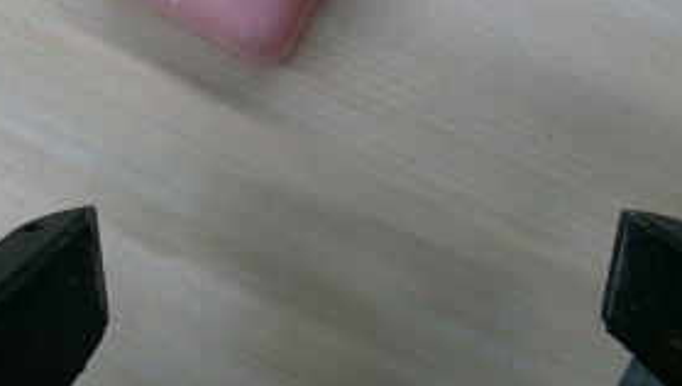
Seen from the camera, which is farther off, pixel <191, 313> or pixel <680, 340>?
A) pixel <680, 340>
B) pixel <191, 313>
B
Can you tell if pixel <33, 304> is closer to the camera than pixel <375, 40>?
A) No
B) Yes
B
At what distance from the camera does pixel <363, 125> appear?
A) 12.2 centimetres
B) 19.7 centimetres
A
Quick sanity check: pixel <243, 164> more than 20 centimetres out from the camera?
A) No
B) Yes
A
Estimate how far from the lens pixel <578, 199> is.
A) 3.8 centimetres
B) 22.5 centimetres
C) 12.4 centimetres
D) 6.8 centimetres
C
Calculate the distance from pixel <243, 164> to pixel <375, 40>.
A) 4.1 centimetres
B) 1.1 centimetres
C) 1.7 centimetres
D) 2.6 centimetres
A
